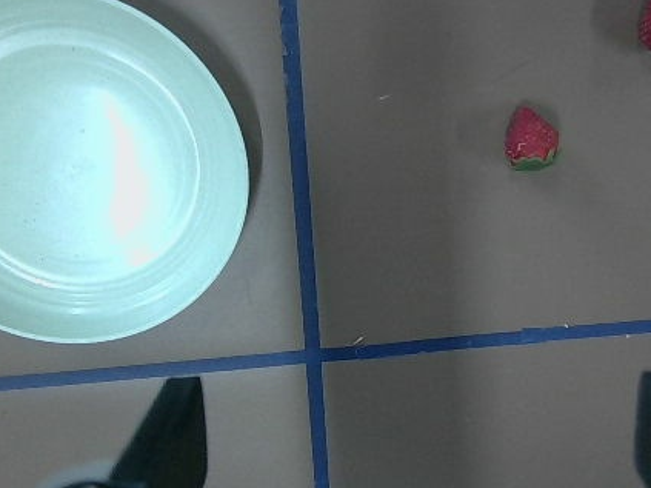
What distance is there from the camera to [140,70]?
0.395 m

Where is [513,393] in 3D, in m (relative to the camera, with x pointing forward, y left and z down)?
(0.486, -0.127, 0.101)

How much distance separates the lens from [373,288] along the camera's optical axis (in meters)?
0.455

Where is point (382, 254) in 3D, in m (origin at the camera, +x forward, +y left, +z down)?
(0.447, -0.035, 0.007)

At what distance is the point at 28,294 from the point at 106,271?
47mm

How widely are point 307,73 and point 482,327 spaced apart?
198mm

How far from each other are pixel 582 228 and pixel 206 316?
0.795 ft

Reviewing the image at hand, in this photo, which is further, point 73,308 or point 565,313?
point 565,313

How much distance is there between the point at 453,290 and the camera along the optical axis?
45.7 centimetres

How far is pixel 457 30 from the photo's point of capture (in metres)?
0.401

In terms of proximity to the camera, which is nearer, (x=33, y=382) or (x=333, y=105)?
(x=333, y=105)

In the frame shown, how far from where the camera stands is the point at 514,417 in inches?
19.42

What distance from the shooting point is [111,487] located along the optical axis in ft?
0.359

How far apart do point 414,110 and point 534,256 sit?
12.3cm

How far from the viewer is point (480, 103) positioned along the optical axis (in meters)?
0.416

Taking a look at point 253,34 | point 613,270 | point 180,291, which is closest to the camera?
point 253,34

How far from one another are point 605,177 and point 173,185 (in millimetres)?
261

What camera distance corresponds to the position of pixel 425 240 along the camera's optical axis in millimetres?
445

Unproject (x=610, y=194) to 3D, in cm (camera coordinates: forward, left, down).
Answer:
(43.9, -17.7, -3.1)

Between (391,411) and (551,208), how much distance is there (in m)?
0.172

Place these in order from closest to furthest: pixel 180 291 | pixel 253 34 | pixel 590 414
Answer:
1. pixel 253 34
2. pixel 180 291
3. pixel 590 414

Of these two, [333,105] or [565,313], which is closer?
[333,105]

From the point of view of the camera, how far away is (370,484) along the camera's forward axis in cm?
50.7
